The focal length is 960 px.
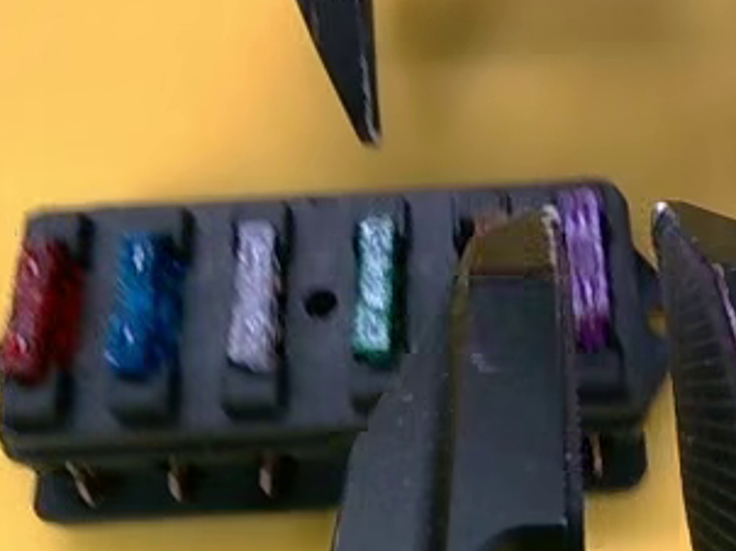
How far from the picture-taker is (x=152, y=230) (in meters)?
0.146

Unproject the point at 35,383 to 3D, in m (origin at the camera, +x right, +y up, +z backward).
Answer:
(-0.044, -0.014, -0.139)

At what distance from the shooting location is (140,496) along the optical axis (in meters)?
0.153

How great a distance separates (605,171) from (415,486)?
0.368 feet

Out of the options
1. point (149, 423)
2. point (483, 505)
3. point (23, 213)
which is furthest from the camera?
point (23, 213)

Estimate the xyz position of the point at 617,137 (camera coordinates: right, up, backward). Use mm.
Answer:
(45, 25, -168)

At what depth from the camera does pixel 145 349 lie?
136 millimetres

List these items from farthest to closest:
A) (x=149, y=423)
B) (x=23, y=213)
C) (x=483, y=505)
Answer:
(x=23, y=213) > (x=149, y=423) > (x=483, y=505)

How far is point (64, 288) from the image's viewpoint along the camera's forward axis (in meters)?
0.144

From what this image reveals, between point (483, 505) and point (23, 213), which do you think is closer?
point (483, 505)

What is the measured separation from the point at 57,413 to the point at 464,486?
0.292 feet

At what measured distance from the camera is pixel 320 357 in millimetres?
137

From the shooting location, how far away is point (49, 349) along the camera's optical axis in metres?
0.140

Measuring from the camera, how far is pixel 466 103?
17.5 cm

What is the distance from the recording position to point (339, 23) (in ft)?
0.495

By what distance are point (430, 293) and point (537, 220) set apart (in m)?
0.047

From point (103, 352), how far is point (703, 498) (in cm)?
9.2

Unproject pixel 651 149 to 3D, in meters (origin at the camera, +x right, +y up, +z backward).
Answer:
(0.051, 0.022, -0.166)

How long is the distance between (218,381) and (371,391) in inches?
0.87

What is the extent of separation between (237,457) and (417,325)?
0.032 metres

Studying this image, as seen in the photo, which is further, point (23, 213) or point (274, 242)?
point (23, 213)

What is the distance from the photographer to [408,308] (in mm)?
137
